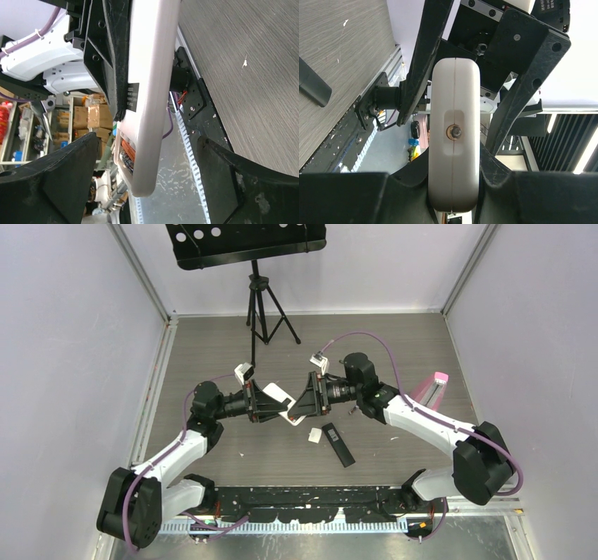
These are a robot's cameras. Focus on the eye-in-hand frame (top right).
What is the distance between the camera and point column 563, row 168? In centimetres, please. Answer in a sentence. Point column 563, row 168 appears at a camera distance of 322.5 centimetres.
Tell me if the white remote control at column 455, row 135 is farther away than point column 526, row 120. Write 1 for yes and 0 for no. 0
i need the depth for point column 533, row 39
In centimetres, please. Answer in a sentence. Point column 533, row 39 sits 16.5 centimetres from the camera.
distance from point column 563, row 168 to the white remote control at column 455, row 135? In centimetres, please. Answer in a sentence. The vector from point column 563, row 168 to the white remote control at column 455, row 135 has a length of 379.5 centimetres.
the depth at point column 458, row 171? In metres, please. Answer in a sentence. The z-distance from the camera to point column 458, row 171 is 0.074 metres.
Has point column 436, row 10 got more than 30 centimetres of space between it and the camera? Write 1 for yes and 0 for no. 0
